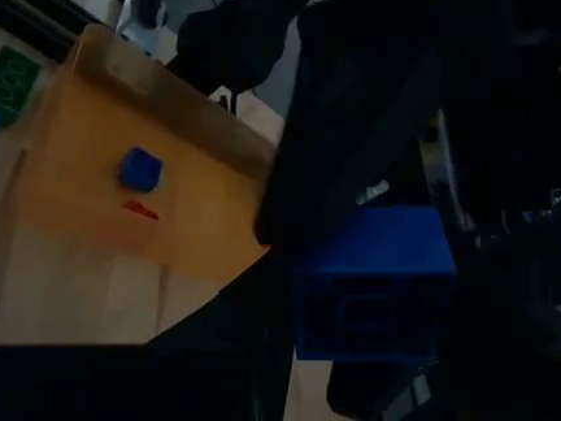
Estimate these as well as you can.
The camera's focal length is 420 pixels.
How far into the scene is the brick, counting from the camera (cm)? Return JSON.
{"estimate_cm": 8.0}
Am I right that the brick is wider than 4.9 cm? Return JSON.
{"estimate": false}
